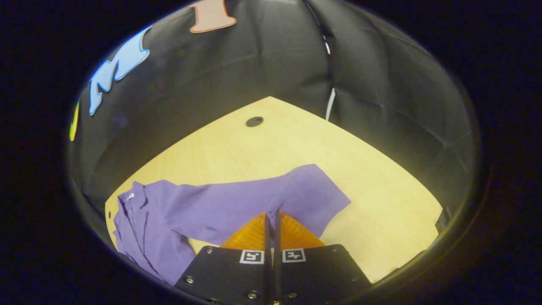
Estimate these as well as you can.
Q: In this picture, how far from the camera is point (309, 145)?
A: 25.9 cm.
Q: Calculate the distance from point (369, 224) to point (365, 148).
A: 16.2 cm.
Q: distance from point (357, 214) to point (343, 81)?
A: 49.4 cm.
